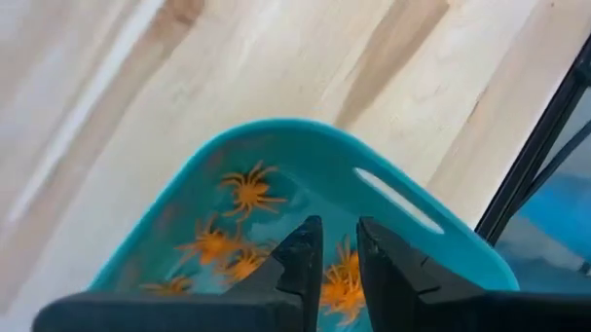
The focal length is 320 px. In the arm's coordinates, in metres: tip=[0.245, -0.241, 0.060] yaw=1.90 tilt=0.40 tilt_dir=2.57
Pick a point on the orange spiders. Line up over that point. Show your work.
Orange spiders: at (247, 190)
Spot straight below the gripper: (295, 201)
Offset right in the image: about -0.025 m
Offset up in the image: about 0.007 m
Image right, in the arm's axes = (cos(yaw), sin(yaw)) = (cos(1.90), sin(1.90)) = (-0.323, 0.946)
Image up, in the arm's axes = (-sin(yaw), cos(yaw)) = (-0.946, -0.323)
Move = offset right * image right + offset up * image up = -0.025 * (-0.323, 0.946) + 0.007 * (-0.946, -0.323) = (0.001, -0.026) m
New position = tip + move = (0.245, -0.241) + (0.001, -0.026) = (0.246, -0.267) m
Distance to move = sqrt(0.001^2 + (-0.026)^2) = 0.026 m
Lined up before the move (within 0.02 m)? 0.026 >= 0.02, so no
